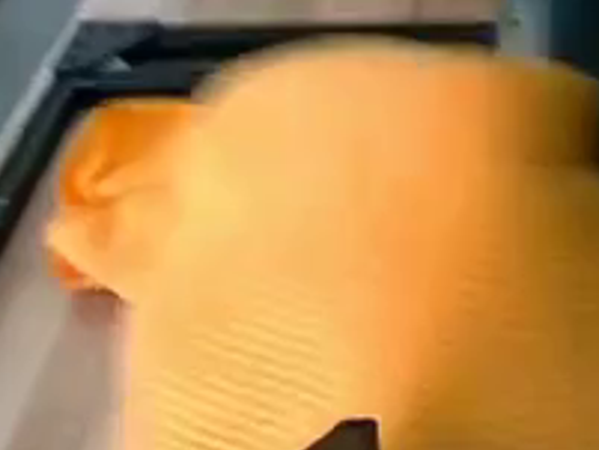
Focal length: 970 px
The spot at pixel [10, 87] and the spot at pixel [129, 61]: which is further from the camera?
spot at pixel [10, 87]
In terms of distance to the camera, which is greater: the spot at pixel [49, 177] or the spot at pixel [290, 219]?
spot at pixel [49, 177]
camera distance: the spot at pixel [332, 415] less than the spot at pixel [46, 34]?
yes
